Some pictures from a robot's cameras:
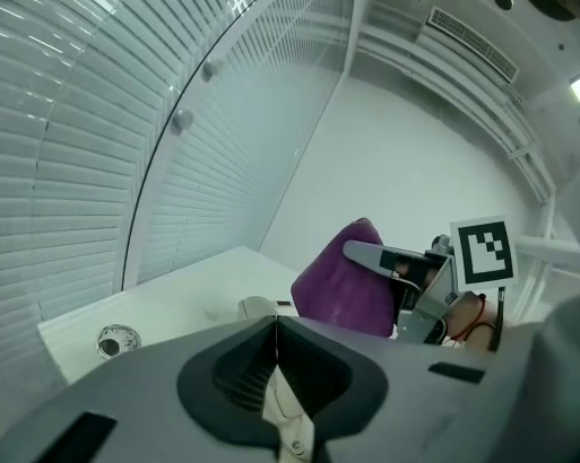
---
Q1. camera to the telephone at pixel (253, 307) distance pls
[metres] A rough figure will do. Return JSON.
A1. {"answer_m": 0.29}

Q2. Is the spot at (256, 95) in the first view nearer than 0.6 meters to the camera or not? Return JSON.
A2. {"answer": true}

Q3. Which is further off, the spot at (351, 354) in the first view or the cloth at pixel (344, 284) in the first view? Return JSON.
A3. {"answer": "cloth at pixel (344, 284) in the first view"}

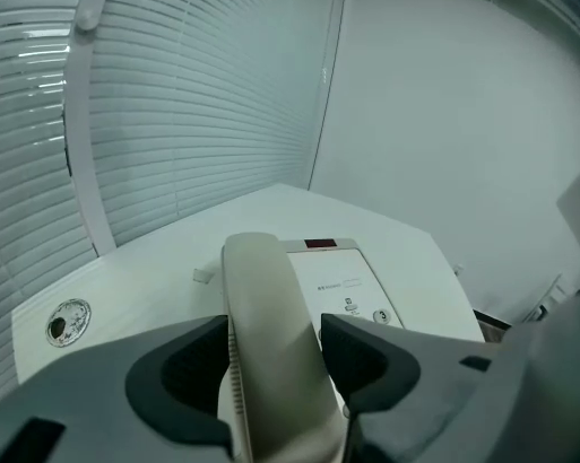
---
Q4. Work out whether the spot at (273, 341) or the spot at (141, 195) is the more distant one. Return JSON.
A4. {"answer": "spot at (141, 195)"}

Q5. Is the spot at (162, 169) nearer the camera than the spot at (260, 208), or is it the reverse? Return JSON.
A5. {"answer": "spot at (162, 169)"}

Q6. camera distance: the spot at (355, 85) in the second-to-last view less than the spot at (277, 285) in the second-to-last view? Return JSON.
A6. {"answer": false}

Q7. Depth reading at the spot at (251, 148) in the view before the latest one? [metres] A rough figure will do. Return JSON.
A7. {"answer_m": 0.56}

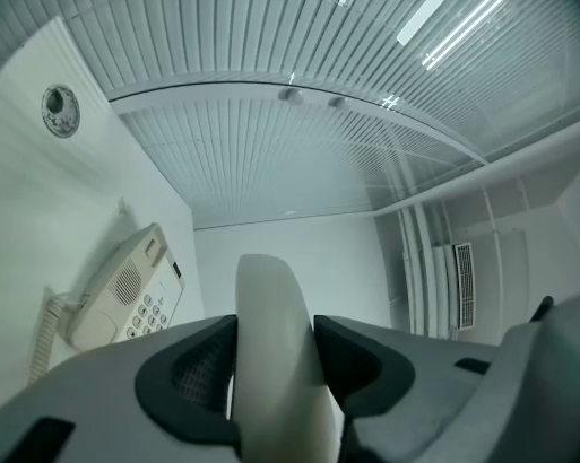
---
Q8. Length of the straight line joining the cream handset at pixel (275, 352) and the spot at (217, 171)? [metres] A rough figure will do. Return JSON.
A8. {"answer_m": 0.60}

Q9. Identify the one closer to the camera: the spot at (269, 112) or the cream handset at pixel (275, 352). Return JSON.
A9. {"answer": "cream handset at pixel (275, 352)"}

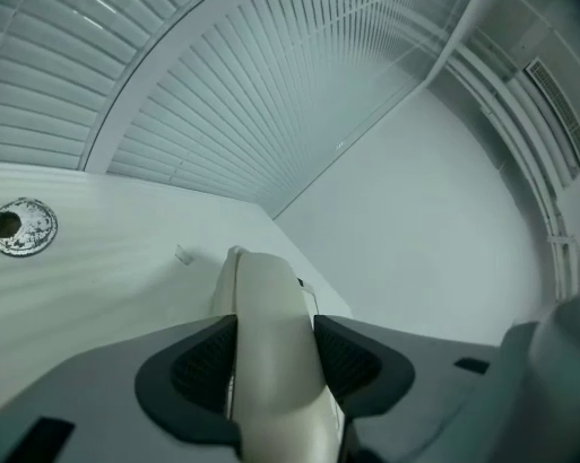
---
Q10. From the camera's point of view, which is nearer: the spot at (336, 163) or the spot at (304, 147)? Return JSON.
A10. {"answer": "spot at (304, 147)"}

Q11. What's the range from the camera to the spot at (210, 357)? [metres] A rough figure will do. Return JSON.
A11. {"answer_m": 0.06}

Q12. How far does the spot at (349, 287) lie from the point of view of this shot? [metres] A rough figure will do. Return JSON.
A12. {"answer_m": 1.21}

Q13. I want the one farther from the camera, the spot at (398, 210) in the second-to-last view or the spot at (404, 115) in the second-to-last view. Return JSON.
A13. {"answer": "spot at (398, 210) in the second-to-last view"}

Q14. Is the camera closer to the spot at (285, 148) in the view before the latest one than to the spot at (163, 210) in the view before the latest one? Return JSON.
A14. {"answer": false}

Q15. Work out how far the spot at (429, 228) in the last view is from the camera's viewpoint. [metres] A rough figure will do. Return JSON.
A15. {"answer_m": 1.08}

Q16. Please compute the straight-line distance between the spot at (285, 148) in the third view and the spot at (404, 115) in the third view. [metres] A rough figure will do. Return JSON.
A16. {"answer_m": 0.35}

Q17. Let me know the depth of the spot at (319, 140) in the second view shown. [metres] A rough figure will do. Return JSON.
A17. {"answer_m": 1.03}

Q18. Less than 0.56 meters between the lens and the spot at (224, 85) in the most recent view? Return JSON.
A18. {"answer": true}

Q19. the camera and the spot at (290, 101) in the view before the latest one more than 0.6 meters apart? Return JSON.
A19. {"answer": false}

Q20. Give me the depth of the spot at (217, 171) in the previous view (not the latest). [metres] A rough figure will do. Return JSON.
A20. {"answer_m": 0.55}

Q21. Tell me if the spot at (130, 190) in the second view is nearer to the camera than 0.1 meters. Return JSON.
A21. {"answer": false}

